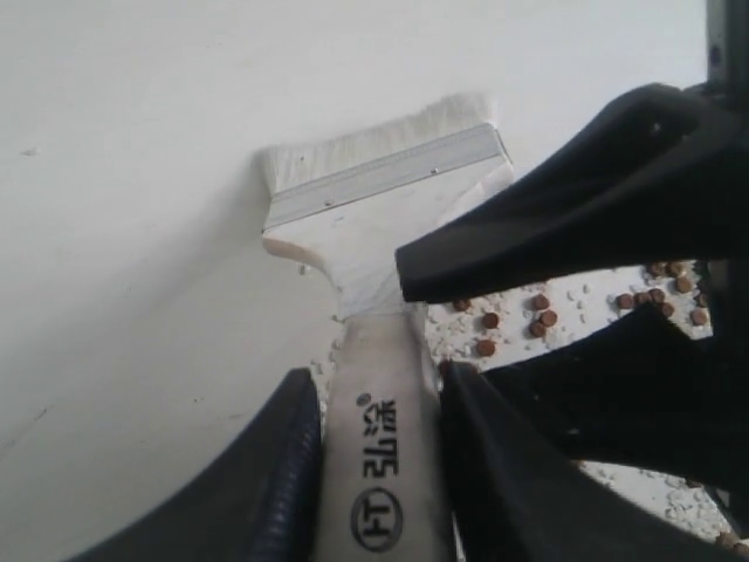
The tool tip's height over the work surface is 13.5 centimetres.
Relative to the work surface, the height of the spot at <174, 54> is 0.0 centimetres.
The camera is 25.7 centimetres above the work surface.
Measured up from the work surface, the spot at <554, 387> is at 13.9 centimetres.
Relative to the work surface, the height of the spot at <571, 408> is 13.8 centimetres.
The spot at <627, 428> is 13.7 centimetres above the work surface.
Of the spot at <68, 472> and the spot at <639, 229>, the spot at <639, 229> is higher.
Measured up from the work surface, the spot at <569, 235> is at 16.3 centimetres.
